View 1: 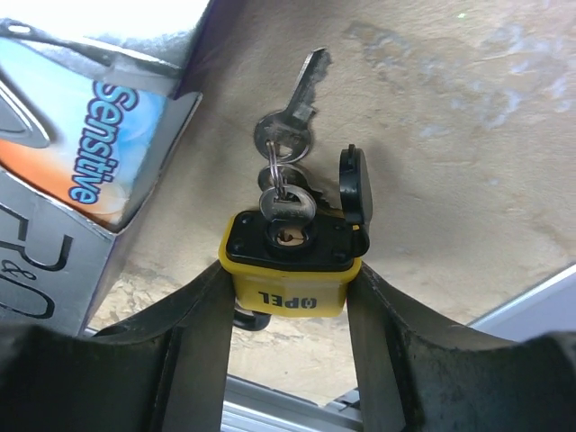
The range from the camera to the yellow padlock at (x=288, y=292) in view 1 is 13 cm.
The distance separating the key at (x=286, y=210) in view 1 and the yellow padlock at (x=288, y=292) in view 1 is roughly 3 cm.
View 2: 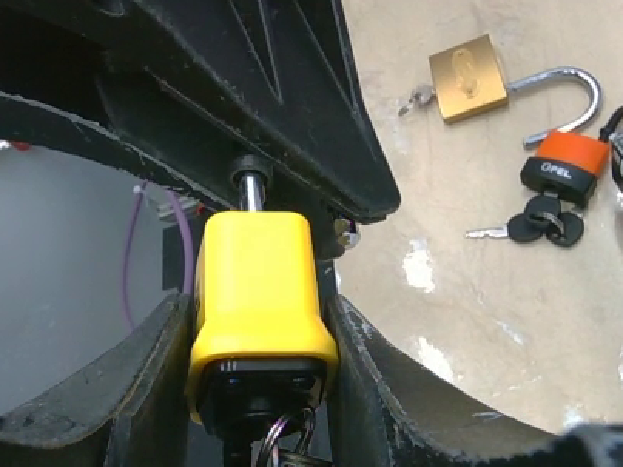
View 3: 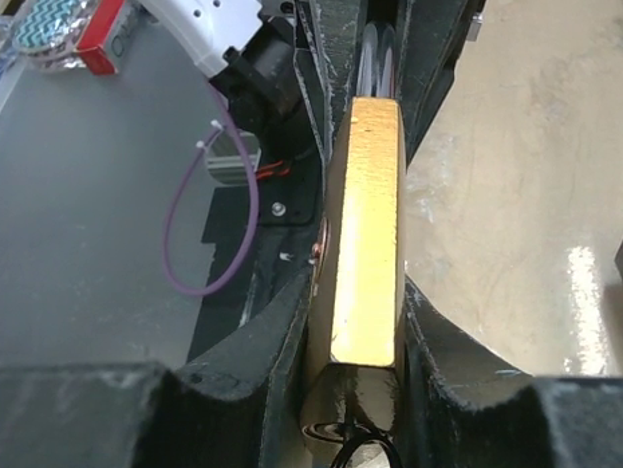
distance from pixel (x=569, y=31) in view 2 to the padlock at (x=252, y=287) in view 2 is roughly 45 cm
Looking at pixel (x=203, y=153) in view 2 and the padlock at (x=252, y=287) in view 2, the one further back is pixel (x=203, y=153) in view 2.
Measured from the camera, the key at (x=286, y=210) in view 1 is 12 cm away.
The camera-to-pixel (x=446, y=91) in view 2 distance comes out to 49 cm.
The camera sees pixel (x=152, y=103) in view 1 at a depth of 7 cm.
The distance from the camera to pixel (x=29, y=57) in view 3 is 75 cm.
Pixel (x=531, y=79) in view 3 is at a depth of 51 cm.
